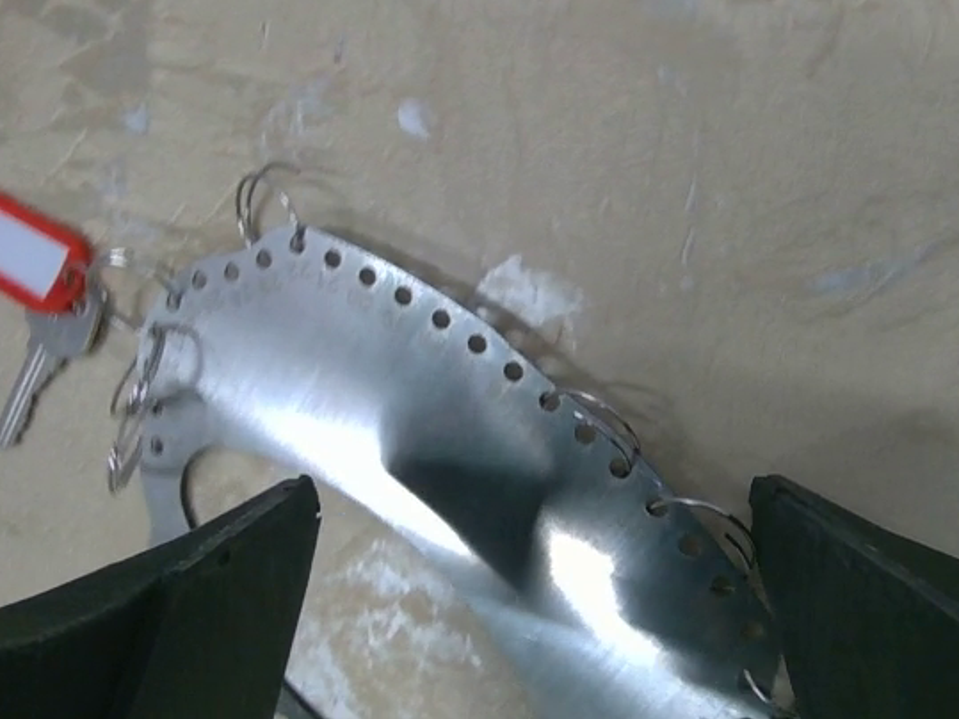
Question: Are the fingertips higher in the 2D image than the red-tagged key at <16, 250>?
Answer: No

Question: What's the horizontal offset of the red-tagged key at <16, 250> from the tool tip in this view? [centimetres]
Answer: Left by 13.4cm

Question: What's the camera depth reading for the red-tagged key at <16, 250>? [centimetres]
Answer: ~19.8cm

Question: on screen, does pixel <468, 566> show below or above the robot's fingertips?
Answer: Below

